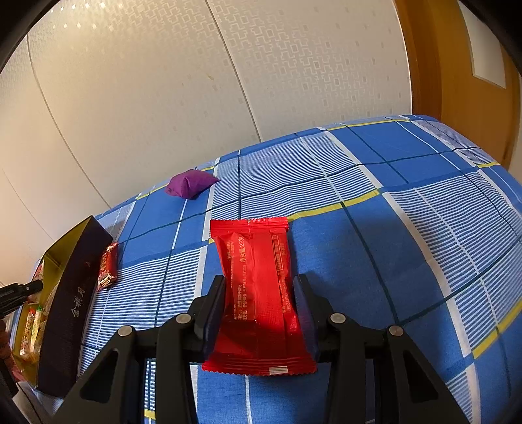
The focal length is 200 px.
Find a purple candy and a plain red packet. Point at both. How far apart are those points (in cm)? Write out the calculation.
Purple candy: at (189, 184), depth ~ 23.7 cm
Plain red packet: at (258, 287), depth ~ 11.3 cm
Offset in the image plane ~ 12.3 cm
Depth offset = 23.7 - 11.3 = 12.4 cm
Distance = sqrt(offset in the image plane**2 + depth offset**2) = sqrt(12.3**2 + 12.4**2) = 17.5 cm
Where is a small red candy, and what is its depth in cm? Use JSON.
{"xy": [108, 267], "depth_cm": 18.6}
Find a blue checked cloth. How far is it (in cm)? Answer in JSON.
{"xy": [391, 245], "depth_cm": 12.4}
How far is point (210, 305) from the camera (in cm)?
8.3
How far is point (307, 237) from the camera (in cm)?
15.4
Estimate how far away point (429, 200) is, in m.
0.135
